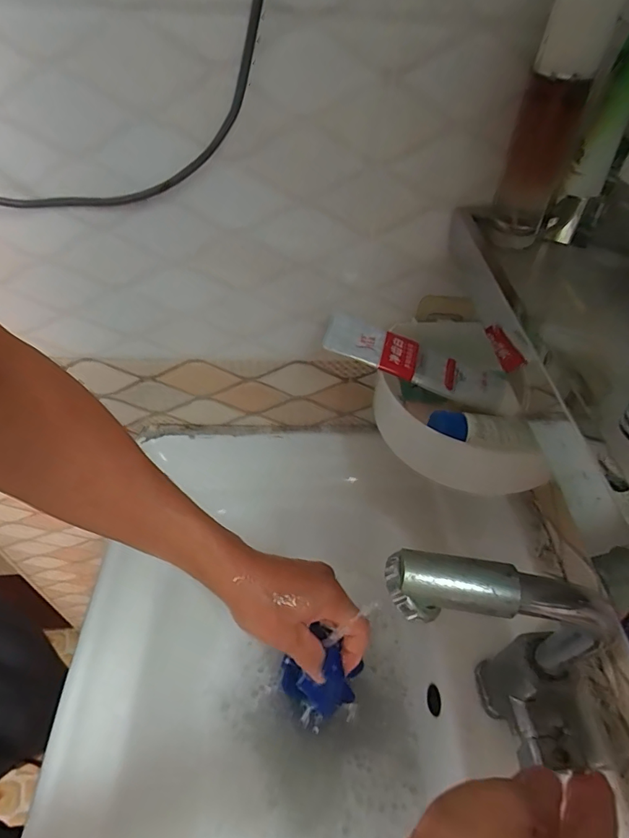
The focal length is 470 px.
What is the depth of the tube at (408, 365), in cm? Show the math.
Edge pixels: (327, 327), (518, 406)
Actual size ≈ 19.8 cm
Size in pixels = √((518 - 327)² + (406 - 327)²) = 207 px
Distance = focal length · actual size / size in pixels = 470 · 19.8 / 207 = 45.0 cm
